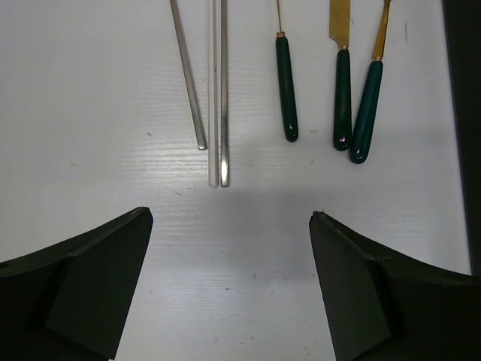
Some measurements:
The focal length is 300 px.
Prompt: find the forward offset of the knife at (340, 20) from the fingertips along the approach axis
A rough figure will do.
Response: 176 mm

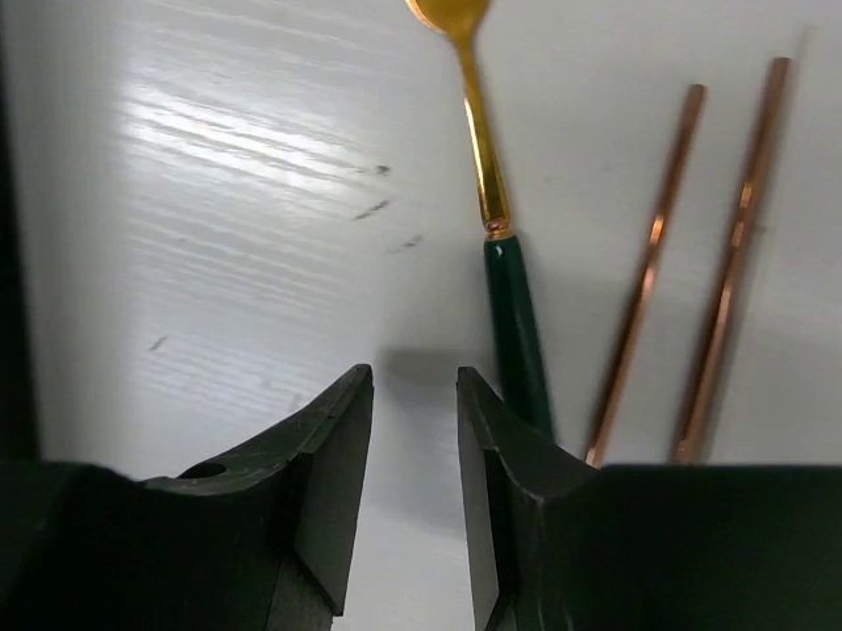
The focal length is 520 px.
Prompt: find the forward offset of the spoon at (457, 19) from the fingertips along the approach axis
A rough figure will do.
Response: 60 mm

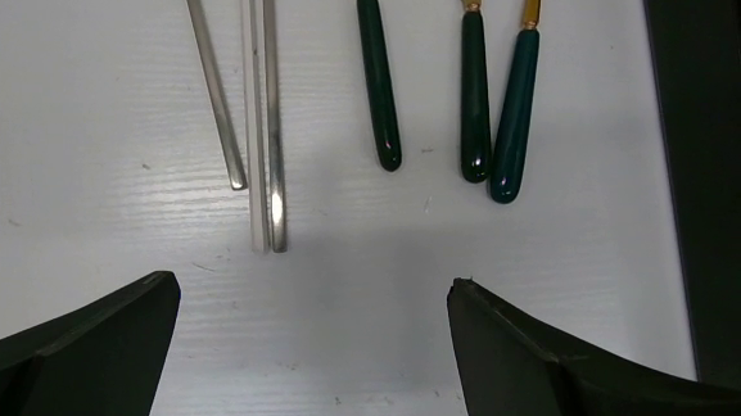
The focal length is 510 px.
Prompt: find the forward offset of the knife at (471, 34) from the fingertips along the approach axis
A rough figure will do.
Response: 145 mm

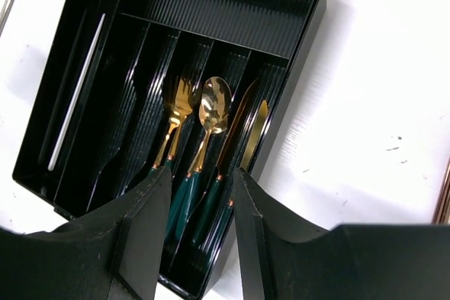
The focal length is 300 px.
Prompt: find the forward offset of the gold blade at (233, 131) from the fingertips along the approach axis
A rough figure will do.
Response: 129 mm

